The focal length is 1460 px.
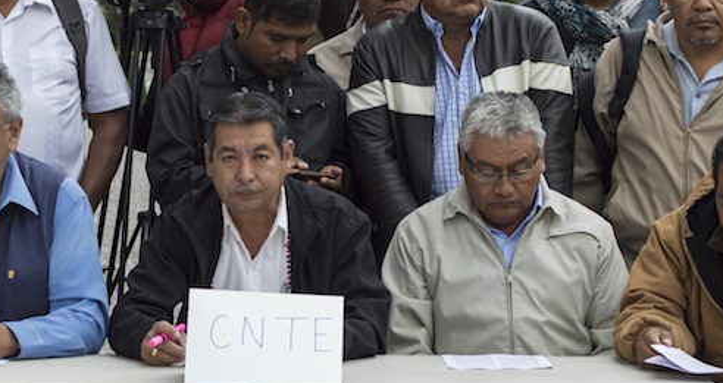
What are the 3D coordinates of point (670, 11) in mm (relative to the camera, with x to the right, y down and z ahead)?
(1051, -614, 4977)

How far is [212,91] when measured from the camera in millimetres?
4925

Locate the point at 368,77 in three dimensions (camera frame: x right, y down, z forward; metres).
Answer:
(0.02, -0.39, 4.99)

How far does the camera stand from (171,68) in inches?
220

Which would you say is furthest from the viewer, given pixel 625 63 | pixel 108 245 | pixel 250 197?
pixel 108 245

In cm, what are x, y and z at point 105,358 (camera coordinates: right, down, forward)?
(-72, 47, 412)

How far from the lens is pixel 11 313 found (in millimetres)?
4238

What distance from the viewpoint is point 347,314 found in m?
4.21

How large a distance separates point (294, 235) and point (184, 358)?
52 centimetres

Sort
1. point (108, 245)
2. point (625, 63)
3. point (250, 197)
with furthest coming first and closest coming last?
point (108, 245) > point (625, 63) > point (250, 197)

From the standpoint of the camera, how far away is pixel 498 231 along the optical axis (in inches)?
177

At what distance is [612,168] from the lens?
5000 millimetres

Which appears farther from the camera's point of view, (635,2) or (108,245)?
(108,245)

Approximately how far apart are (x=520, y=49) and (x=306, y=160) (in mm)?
831

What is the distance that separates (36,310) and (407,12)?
1896 millimetres

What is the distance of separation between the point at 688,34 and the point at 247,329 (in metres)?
1.97

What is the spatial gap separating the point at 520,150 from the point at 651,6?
59.1 inches

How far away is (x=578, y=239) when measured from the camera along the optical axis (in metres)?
4.46

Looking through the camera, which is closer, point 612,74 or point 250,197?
point 250,197

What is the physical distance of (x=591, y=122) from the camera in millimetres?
5040

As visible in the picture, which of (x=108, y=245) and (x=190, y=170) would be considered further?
(x=108, y=245)

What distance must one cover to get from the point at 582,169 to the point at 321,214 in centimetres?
116

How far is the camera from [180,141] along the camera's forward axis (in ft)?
16.1
